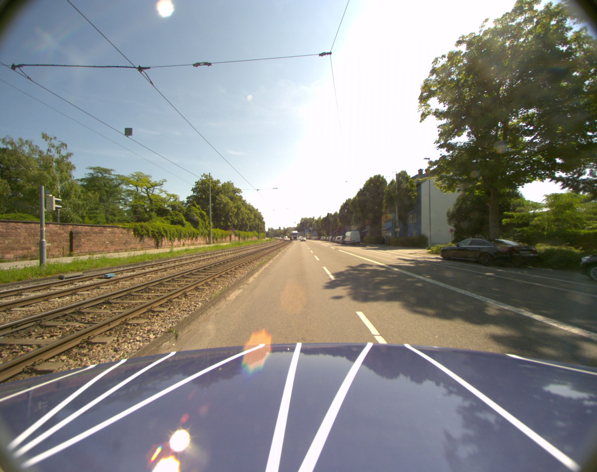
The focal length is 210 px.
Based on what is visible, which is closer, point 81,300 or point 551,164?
point 81,300

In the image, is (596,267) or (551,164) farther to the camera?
(551,164)

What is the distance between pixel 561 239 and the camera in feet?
42.9

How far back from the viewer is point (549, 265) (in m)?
10.0

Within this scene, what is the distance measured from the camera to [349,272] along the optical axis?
9.13 meters

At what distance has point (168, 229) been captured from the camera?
22210mm

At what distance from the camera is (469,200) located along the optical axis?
20.0 meters

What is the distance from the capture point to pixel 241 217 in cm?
6455

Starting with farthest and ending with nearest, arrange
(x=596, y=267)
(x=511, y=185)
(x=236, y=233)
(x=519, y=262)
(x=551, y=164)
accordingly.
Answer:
(x=236, y=233), (x=511, y=185), (x=551, y=164), (x=519, y=262), (x=596, y=267)

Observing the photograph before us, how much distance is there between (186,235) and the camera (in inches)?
1050

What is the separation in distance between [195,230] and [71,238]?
52.5ft

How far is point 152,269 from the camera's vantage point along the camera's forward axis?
1087 cm

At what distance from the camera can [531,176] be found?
44.2ft

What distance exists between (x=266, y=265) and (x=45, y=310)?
7800 millimetres

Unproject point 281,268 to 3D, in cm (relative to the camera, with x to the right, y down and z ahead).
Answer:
(-96, 154, 1087)

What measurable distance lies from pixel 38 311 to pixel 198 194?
55.7 m

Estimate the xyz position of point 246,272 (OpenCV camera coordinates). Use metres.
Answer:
(-2.45, 1.59, 9.72)

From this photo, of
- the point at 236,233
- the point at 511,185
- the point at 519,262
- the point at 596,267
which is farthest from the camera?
the point at 236,233

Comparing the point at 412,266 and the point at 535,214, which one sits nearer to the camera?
the point at 412,266

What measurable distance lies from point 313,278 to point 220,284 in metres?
3.40

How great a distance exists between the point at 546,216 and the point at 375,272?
48.9ft

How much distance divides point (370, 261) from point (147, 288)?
11.0m

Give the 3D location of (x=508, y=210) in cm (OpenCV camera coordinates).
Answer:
(1769, -240, 1779)
